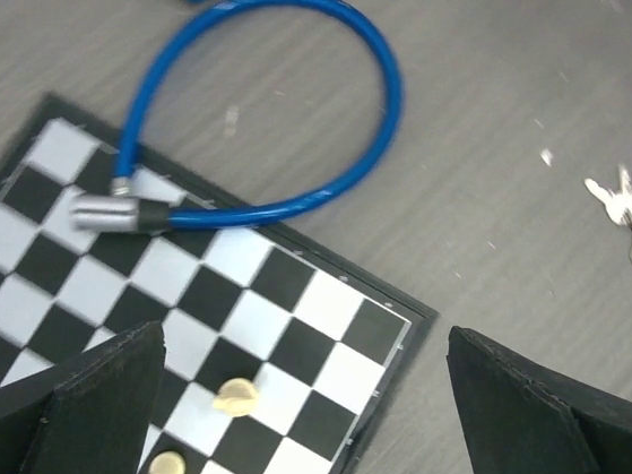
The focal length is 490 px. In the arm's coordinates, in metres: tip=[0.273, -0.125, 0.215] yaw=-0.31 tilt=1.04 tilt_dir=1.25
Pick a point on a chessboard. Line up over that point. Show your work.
Chessboard: at (282, 319)
Where the gripper would land: (303, 344)
Gap right in the picture ≈ -0.015 m
Gap up in the picture ≈ 0.017 m
Picture right, in the arm's axes = (cos(yaw), sin(yaw)) = (cos(-0.31), sin(-0.31)) = (0.952, -0.305)
Picture up, in the arm's axes = (-sin(yaw), cos(yaw)) = (0.305, 0.952)
Move = gap right * picture right + gap up * picture up = -0.015 * (0.952, -0.305) + 0.017 * (0.305, 0.952) = (-0.009, 0.021) m
New position = tip + move = (0.273, -0.125) + (-0.009, 0.021) = (0.264, -0.104) m
Length of the move = sqrt((-0.009)^2 + 0.021^2) = 0.023 m
Lined up before the move (within 0.02 m)? 0.023 >= 0.02, so no
